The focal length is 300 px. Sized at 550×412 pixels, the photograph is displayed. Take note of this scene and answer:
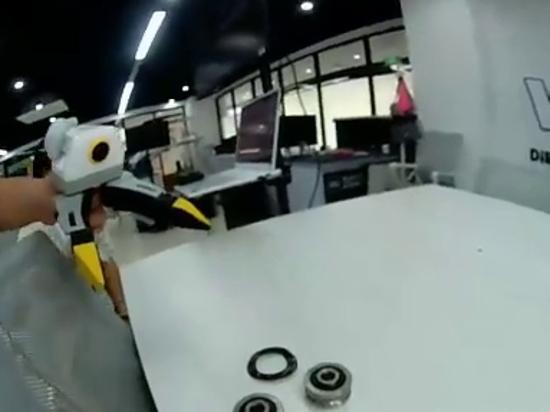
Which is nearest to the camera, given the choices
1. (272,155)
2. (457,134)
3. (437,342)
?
(437,342)

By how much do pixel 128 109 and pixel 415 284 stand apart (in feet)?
16.846

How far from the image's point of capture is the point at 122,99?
428.4cm

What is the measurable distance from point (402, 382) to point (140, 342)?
310 mm

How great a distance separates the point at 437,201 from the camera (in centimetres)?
86.4

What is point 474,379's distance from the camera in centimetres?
20.7

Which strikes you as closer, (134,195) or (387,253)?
(134,195)

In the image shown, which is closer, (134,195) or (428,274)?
(134,195)

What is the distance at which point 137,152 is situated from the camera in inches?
132.47

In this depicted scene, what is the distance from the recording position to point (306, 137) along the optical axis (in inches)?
113.42

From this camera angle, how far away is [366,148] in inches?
124.58

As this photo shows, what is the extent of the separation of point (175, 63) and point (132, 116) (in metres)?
1.188

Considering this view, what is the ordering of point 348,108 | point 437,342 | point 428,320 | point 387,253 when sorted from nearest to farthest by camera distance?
point 437,342, point 428,320, point 387,253, point 348,108

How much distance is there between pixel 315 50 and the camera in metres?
3.876

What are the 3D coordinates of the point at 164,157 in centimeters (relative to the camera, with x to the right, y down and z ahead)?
(-155.1, -74.8, 409.6)

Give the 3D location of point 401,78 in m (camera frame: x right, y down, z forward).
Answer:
(1.060, -1.183, 2.348)

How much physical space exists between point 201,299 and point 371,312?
23.9 cm

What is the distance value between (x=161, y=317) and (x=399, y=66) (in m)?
3.499

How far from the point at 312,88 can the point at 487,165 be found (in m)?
3.440

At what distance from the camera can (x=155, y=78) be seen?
4.227 metres

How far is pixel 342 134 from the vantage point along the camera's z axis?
3.565 metres

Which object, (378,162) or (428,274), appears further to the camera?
(378,162)

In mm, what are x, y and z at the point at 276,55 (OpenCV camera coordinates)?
(-5, -2254, 4094)
